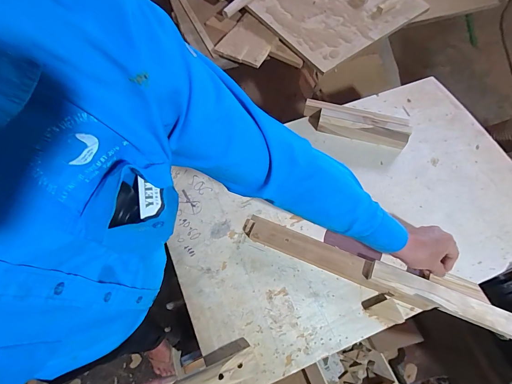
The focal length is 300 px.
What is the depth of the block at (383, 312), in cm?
56.4
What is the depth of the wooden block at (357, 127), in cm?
72.2
